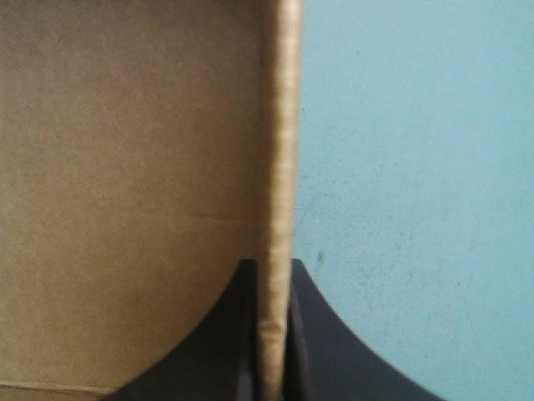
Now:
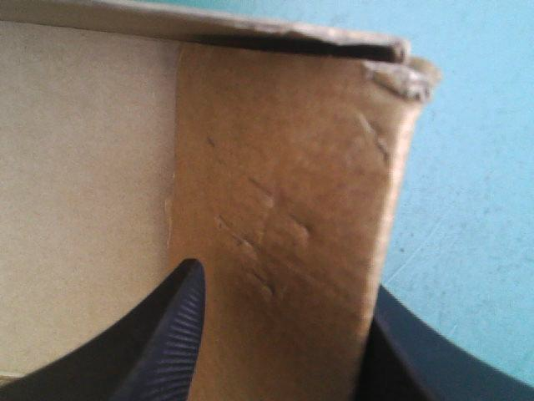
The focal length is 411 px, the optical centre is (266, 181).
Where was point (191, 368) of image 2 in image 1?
on the gripper
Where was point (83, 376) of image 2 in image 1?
on the gripper
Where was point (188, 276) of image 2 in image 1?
on the gripper
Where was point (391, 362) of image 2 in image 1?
on the gripper
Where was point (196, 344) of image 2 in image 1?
on the gripper
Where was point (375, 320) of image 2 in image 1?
on the gripper
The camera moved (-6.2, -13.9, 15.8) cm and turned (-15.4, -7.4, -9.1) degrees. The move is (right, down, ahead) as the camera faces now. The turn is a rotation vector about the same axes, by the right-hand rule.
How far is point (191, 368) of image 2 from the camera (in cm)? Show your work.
Match in image 1: it moves with the camera, so can't triangulate
Depth: about 10.7 cm
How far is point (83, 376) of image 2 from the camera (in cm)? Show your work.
Match in image 1: it moves with the camera, so can't triangulate
Depth: about 6.4 cm
